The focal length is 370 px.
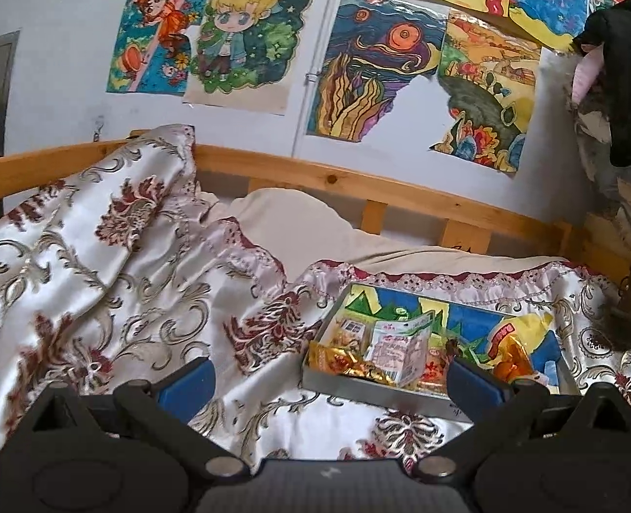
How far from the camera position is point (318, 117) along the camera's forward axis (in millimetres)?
793

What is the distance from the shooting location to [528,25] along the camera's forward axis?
659 mm

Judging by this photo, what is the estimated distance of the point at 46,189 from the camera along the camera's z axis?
427 millimetres

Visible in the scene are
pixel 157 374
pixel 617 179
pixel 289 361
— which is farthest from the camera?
pixel 617 179

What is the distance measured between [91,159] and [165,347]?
423 mm

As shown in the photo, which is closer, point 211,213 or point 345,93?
point 211,213

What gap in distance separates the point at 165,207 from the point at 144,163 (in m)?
0.09

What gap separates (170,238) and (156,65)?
524mm

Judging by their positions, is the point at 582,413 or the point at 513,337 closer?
the point at 582,413

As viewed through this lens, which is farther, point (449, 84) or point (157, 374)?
point (449, 84)

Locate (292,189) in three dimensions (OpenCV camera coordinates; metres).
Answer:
(-0.050, -0.147, 0.785)

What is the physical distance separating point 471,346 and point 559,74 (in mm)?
750

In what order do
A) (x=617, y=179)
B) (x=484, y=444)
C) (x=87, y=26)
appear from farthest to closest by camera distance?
(x=87, y=26) > (x=617, y=179) > (x=484, y=444)

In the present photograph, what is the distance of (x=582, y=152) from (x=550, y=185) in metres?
0.13

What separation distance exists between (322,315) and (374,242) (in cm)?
25.0

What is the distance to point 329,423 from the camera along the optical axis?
1.136ft

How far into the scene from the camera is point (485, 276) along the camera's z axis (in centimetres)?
67.8

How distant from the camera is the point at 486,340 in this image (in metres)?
0.53

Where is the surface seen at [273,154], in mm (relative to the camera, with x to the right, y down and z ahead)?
(-100, -238, 825)

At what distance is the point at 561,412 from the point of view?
0.240 feet

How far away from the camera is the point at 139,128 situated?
2.688 feet

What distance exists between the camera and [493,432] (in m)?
0.07

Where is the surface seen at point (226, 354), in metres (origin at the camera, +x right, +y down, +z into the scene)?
(-0.103, 0.111, 0.398)
